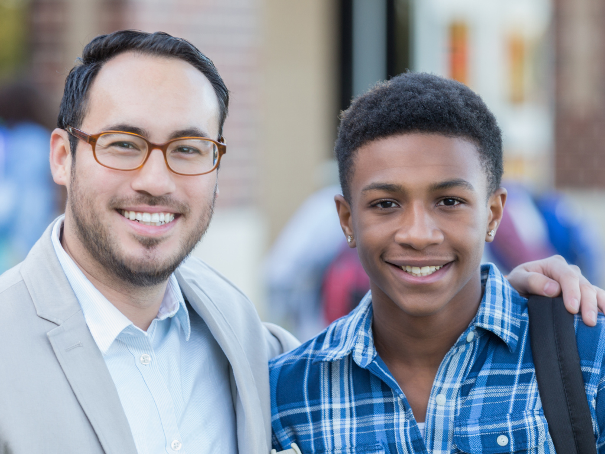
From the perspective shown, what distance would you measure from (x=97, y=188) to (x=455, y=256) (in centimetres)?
108

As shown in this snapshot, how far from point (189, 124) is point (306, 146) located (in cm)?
803

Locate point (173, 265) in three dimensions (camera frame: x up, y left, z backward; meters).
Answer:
(-0.12, 0.39, -2.46)

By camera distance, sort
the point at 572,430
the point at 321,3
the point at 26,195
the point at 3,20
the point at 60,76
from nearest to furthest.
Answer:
the point at 572,430 → the point at 26,195 → the point at 60,76 → the point at 3,20 → the point at 321,3

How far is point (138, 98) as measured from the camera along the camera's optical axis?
94.7 inches

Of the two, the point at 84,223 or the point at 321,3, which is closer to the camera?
the point at 84,223

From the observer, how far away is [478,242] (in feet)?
7.81

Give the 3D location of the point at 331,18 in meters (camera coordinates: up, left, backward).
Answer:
(2.74, -0.38, -10.63)

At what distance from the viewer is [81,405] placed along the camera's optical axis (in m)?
2.10

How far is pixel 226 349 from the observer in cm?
259

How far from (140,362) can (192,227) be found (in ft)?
1.43

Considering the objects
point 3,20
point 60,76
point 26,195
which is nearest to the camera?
point 26,195

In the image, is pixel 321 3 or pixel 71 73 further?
pixel 321 3

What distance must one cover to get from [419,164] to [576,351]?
2.24 ft

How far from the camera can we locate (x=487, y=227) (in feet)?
8.18

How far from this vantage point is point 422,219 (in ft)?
7.57

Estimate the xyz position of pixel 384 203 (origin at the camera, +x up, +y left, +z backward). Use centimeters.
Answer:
(7, -24, -240)

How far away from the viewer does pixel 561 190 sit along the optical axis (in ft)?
37.2

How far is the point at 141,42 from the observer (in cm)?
250

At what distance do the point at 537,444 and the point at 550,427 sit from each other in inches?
2.5

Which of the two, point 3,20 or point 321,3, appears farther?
point 321,3

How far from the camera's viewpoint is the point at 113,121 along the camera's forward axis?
7.87 feet

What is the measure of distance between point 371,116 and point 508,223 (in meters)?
2.26
